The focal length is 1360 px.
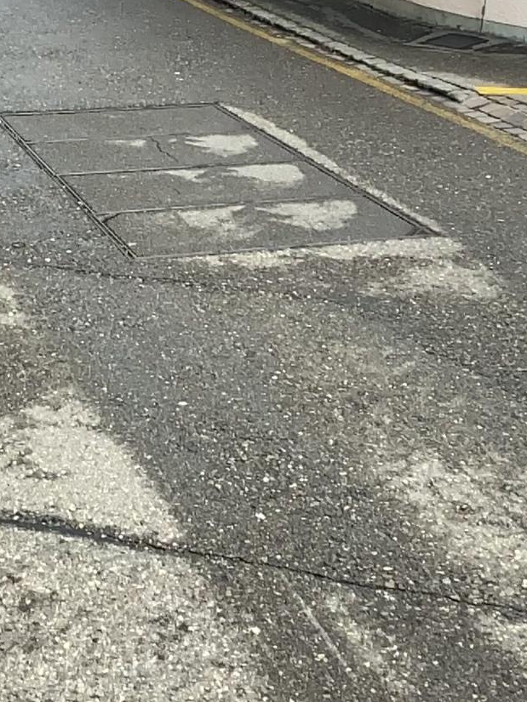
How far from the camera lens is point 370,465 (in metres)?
3.30

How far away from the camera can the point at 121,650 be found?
101 inches

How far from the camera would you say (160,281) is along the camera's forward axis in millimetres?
4365

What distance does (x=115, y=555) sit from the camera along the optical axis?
285 cm

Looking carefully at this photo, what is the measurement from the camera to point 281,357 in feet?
12.7

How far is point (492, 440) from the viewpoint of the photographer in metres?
3.48

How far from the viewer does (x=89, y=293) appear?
4210 millimetres

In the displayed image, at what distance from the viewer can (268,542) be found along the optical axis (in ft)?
9.67

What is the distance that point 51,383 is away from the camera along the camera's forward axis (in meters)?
3.59
